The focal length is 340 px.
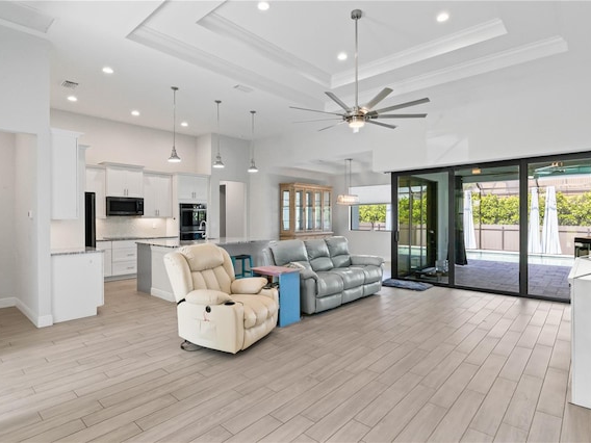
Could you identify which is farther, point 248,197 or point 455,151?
point 248,197

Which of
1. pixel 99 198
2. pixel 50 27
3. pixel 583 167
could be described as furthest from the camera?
pixel 99 198

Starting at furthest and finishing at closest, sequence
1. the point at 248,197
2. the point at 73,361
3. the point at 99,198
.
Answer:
the point at 248,197 > the point at 99,198 > the point at 73,361

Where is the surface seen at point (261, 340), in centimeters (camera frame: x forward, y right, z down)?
(360, -36, 128)

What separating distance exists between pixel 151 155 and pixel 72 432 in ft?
22.3

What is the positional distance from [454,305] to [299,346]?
9.39 feet

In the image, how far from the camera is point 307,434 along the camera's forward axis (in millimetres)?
2059

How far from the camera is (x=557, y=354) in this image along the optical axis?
3.27 m

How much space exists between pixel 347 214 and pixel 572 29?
7.58m

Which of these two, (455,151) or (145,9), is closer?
(145,9)

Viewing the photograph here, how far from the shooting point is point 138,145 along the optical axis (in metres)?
7.68

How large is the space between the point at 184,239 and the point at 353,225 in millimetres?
5370

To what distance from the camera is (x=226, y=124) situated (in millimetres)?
7483

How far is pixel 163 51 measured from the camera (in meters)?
4.18

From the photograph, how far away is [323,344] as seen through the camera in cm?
349

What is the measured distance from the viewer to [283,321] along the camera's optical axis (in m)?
4.08

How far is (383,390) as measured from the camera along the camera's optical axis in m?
2.58

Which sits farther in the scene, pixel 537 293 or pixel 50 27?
pixel 537 293

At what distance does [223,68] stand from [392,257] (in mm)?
4815

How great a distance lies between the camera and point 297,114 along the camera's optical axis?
6754 mm

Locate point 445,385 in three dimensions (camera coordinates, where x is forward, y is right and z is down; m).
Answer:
(2.66, 1.19, 1.30)

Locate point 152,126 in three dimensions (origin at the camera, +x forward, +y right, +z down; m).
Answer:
(7.72, -3.29, -2.19)

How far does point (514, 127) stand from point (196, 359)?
559 centimetres
